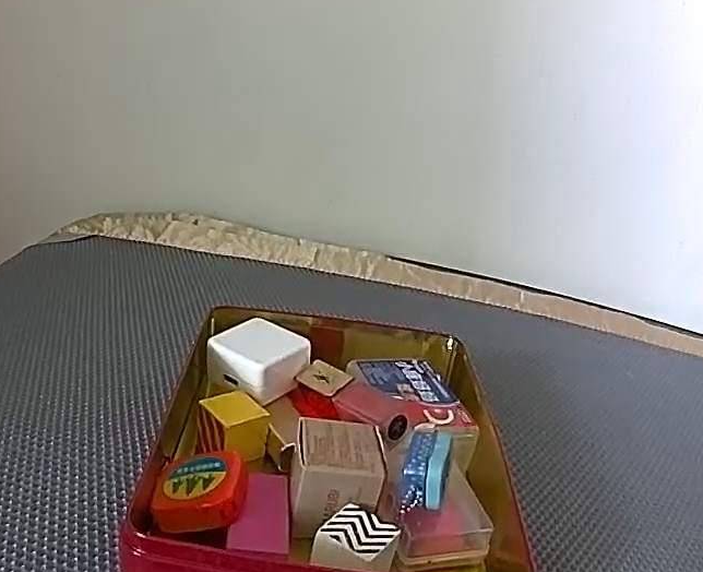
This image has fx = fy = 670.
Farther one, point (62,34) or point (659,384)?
point (62,34)
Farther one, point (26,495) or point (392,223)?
point (392,223)
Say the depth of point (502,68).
677 mm
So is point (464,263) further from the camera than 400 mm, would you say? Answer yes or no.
yes
